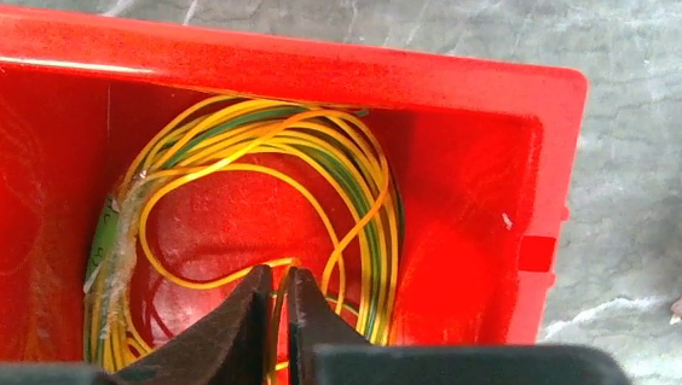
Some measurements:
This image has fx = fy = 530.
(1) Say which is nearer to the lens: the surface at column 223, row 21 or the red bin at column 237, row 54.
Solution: the red bin at column 237, row 54
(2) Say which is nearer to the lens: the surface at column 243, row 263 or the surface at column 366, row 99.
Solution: the surface at column 366, row 99
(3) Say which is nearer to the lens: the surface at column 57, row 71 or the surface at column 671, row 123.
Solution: the surface at column 57, row 71
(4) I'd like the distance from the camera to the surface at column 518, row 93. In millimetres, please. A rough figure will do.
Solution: 98 mm
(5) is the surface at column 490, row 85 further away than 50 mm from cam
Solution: yep
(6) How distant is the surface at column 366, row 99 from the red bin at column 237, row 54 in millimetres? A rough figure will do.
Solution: 24 mm
